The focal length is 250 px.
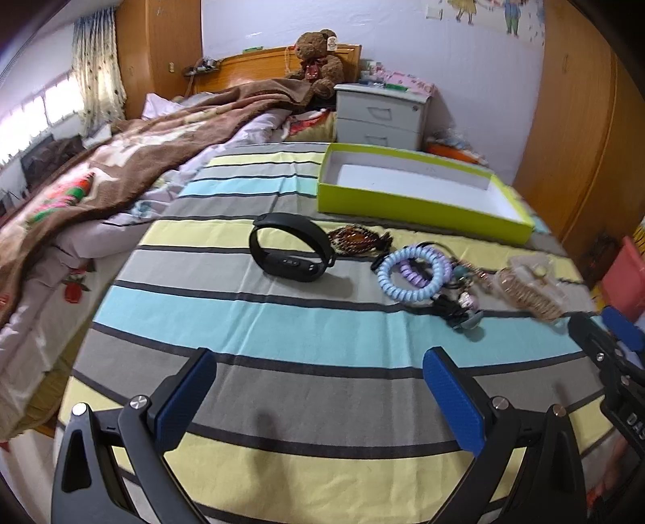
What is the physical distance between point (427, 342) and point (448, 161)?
1.012 feet

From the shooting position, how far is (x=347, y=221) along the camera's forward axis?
0.820ft

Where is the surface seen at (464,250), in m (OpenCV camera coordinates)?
(0.152, -0.028, 0.225)

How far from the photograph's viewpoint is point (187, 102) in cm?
125.9

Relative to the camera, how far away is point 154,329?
158 millimetres

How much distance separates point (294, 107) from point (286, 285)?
1.016m

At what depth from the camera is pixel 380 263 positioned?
200mm

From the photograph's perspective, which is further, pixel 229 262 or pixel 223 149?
pixel 223 149

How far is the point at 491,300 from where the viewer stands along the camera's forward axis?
18.2cm

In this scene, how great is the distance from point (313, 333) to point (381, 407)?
0.218 ft

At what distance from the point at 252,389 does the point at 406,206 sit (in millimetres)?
216

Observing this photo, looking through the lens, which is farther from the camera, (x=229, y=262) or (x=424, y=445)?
(x=229, y=262)

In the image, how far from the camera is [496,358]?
0.146 metres

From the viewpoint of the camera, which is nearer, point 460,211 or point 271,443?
point 271,443

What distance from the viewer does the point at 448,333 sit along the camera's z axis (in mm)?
163

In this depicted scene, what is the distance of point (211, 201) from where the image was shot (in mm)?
277

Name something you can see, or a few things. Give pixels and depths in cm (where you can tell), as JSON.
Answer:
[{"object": "black wristband", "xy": [292, 254], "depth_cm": 21.4}, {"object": "brown beaded bracelet", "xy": [357, 241]}, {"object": "pale blue spiral hair tie", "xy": [411, 274]}]

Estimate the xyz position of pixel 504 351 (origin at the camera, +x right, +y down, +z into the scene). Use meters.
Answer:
(0.147, 0.058, 0.149)
